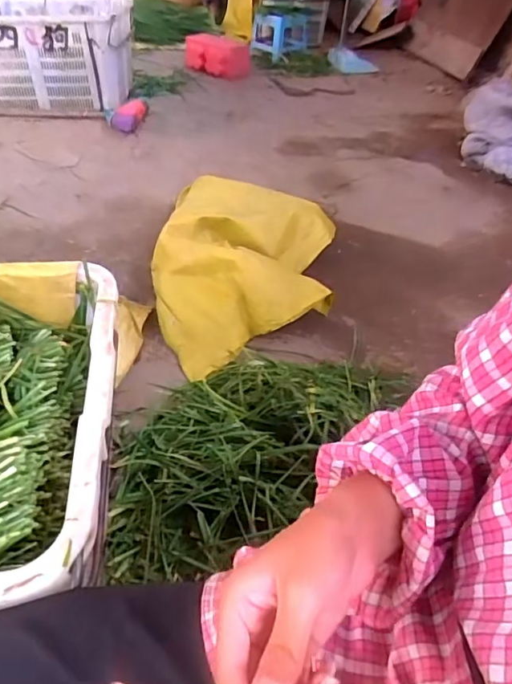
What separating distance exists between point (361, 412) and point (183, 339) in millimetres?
416

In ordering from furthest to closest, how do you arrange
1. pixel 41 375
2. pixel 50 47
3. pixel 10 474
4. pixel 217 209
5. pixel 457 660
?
pixel 50 47
pixel 217 209
pixel 41 375
pixel 10 474
pixel 457 660

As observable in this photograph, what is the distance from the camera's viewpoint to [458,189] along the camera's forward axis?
1830mm

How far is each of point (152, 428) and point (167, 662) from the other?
0.583 meters

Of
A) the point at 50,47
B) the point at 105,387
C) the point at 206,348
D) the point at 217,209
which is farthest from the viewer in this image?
the point at 50,47

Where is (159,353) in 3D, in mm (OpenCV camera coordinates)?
(-214, 25, 1149)

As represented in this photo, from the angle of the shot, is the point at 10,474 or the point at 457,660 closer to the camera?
the point at 457,660

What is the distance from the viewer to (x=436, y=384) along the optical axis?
37.0cm

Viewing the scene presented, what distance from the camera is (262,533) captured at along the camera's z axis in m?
0.787

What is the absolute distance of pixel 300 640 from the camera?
0.232 m

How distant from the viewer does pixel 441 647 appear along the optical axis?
1.043 ft

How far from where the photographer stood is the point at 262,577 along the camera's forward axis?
251 mm

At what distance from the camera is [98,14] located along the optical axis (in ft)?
6.077

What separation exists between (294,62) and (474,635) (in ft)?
9.128

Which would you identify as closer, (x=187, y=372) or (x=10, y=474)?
(x=10, y=474)

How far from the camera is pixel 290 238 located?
4.339 feet

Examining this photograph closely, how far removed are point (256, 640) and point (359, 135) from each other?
2099 mm

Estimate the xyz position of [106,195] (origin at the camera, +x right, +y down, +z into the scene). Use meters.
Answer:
(-0.463, -0.454, 1.583)

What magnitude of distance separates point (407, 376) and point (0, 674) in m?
0.929

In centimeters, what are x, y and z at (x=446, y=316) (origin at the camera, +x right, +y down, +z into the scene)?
(46.2, -6.2, 129.4)

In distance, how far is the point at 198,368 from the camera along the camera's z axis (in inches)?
43.09

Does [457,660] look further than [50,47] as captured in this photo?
No

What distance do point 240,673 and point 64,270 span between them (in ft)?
2.041
